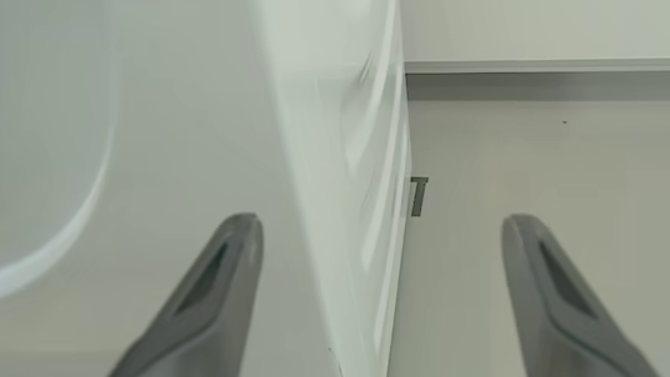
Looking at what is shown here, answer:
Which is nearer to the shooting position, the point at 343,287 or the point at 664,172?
the point at 343,287

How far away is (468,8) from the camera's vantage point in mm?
857

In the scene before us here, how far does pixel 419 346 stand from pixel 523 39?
48.2 cm

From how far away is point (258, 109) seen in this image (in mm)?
276

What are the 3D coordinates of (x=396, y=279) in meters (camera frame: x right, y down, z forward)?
(0.066, 0.095, 0.660)

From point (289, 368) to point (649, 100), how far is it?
0.785 meters

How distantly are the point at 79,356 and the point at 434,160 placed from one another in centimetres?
57.8

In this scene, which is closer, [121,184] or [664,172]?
[121,184]

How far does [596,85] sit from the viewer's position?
983 millimetres

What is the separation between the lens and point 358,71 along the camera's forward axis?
46.3cm

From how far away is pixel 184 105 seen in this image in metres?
0.280

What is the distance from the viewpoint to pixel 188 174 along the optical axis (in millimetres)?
304

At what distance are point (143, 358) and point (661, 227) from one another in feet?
2.457

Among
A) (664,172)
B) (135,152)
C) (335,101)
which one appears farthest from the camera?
(664,172)

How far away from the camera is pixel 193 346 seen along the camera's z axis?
0.084m

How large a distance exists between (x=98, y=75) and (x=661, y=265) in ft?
2.007

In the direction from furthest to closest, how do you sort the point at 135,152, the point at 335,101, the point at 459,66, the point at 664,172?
the point at 459,66
the point at 664,172
the point at 335,101
the point at 135,152

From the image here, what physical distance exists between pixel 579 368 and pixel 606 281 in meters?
0.627

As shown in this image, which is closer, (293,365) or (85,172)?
(85,172)

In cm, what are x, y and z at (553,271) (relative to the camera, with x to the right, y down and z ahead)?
(3.8, 1.4, 10.6)

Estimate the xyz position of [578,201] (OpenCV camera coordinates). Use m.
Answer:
(0.304, 0.014, 0.766)

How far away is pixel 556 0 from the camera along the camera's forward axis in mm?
828

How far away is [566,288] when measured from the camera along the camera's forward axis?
0.335 feet
